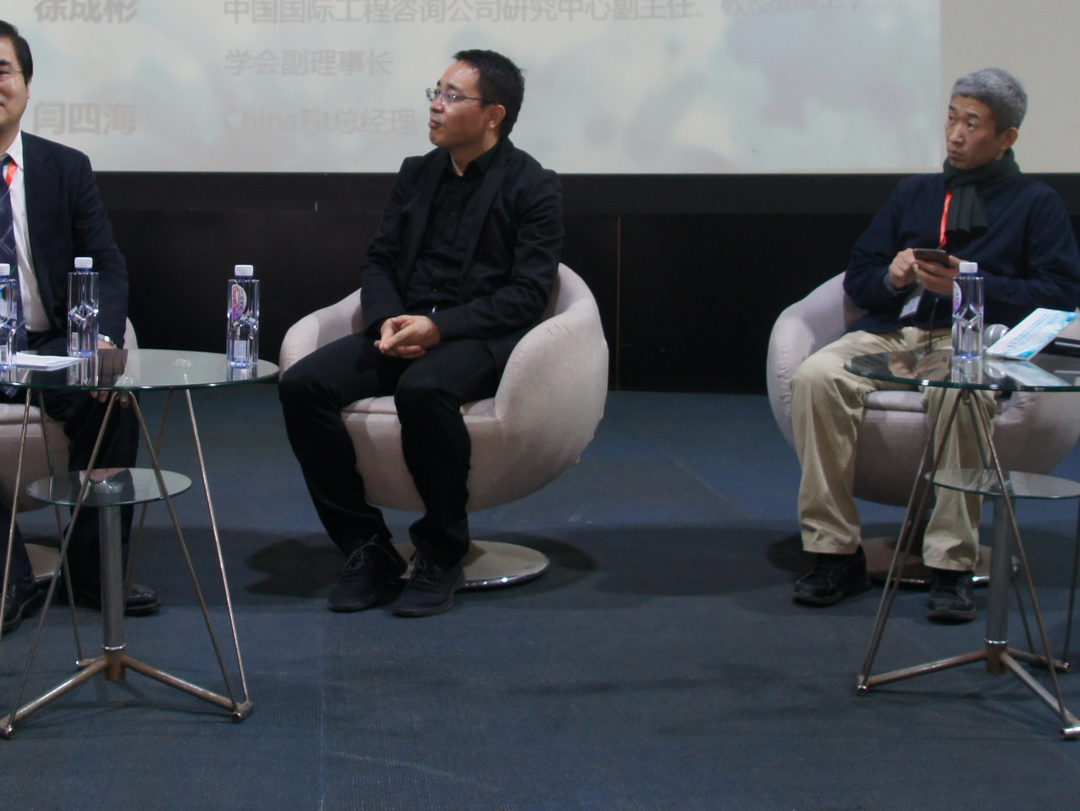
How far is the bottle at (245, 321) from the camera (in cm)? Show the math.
Opposite edges: (244, 263), (242, 379)
True size ≈ 20.7 cm
Size in the image = √((244 - 242)² + (379 - 263)²) = 116 px
Focal length ≈ 1660 px
Depth = focal length · true size / size in the image = 1660 · 20.7 / 116 = 296.2 cm
